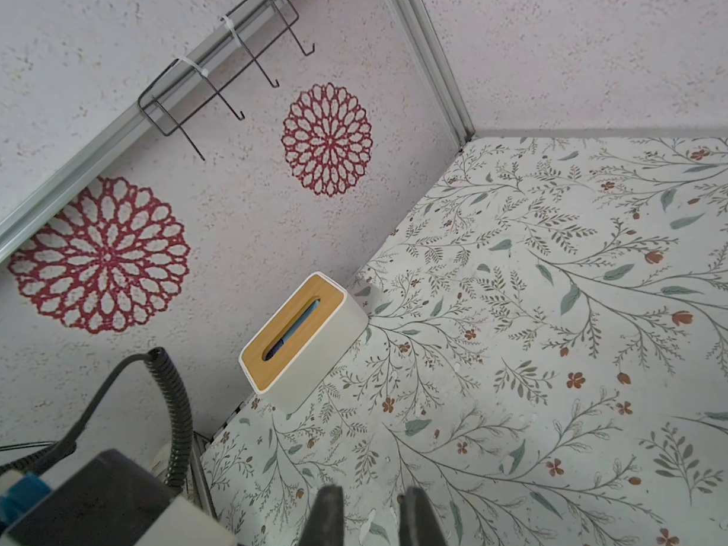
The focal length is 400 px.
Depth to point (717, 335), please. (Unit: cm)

32.6 cm

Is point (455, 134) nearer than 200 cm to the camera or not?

yep

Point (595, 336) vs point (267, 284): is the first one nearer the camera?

yep

